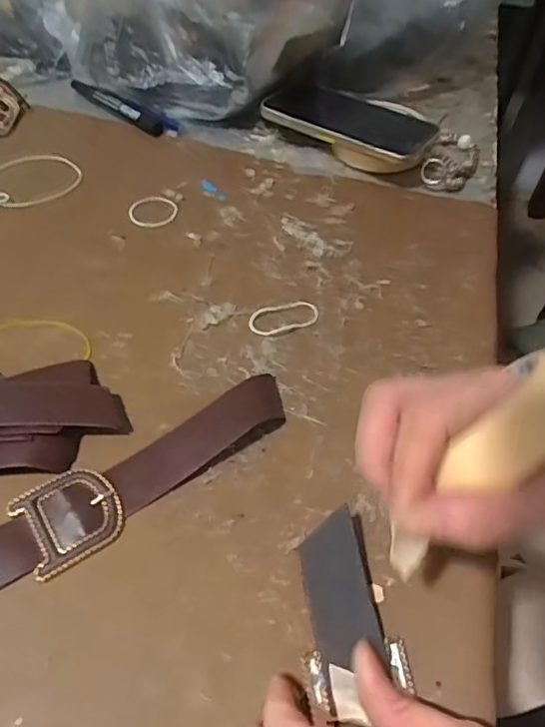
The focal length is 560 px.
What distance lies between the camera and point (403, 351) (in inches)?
15.01

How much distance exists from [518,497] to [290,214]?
12.63 inches

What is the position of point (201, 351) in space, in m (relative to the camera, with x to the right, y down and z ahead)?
(-0.047, -0.008, 0.373)

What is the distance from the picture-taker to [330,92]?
55.0 cm

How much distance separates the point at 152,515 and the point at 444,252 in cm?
30.4

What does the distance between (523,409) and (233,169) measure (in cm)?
37.3

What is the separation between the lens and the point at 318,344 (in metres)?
0.385

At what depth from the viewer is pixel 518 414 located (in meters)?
0.224

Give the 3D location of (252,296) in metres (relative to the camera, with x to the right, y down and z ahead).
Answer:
(-0.015, -0.049, 0.410)

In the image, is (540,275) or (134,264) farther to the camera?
(540,275)

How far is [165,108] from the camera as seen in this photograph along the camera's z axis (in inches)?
22.11

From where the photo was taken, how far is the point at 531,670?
39.3cm

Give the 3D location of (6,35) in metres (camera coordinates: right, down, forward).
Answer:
(-0.277, -0.342, 0.588)

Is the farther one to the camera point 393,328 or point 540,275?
point 540,275

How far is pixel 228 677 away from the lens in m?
0.252

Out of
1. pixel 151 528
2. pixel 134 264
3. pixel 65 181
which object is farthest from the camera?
pixel 65 181

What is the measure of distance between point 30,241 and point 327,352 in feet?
0.816

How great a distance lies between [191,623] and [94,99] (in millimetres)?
521

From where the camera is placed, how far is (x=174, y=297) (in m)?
0.404

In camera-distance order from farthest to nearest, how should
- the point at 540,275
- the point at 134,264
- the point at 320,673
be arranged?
1. the point at 540,275
2. the point at 134,264
3. the point at 320,673

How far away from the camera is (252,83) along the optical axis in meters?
0.518

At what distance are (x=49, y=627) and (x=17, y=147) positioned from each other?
440mm

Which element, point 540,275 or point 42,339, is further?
point 540,275
